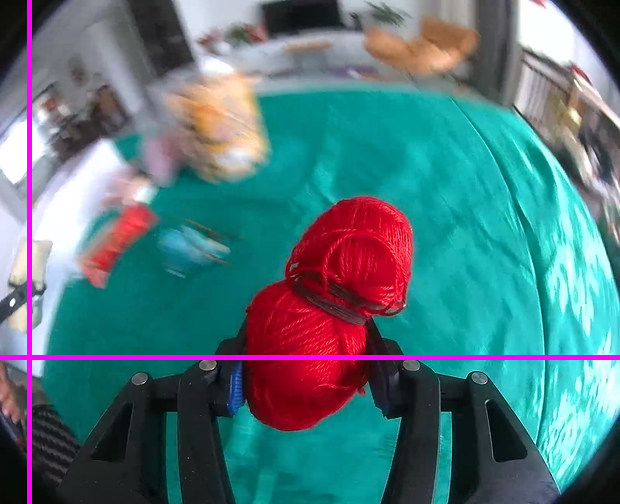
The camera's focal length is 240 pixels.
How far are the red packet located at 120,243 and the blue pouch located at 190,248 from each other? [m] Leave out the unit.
0.152

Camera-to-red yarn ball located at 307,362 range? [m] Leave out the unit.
0.080

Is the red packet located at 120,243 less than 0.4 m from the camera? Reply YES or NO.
YES.

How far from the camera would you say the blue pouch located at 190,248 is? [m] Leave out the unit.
0.211

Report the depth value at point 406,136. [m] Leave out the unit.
0.289

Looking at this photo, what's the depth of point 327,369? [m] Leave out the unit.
0.082

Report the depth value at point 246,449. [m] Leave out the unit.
0.135

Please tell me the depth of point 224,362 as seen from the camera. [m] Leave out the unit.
0.079

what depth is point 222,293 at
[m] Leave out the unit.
0.208

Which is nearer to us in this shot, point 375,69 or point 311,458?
point 311,458

